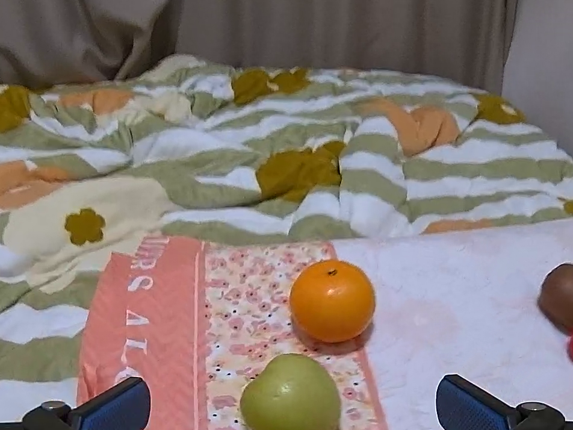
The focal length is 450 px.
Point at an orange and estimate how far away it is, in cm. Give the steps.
Position in the image: (332, 300)
Opposite edges: (288, 302), (375, 302)
Size in the image = 375 - 288 = 87 px
True size ≈ 5.8 cm
Depth = focal length · true size / size in the image = 450 · 5.8 / 87 = 30.0 cm
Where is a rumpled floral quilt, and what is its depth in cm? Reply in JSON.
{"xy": [174, 161], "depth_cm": 83.6}
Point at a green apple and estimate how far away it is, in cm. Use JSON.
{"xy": [290, 401], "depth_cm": 22.9}
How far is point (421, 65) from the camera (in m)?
1.440
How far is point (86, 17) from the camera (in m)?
1.028
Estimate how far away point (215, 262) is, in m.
0.364
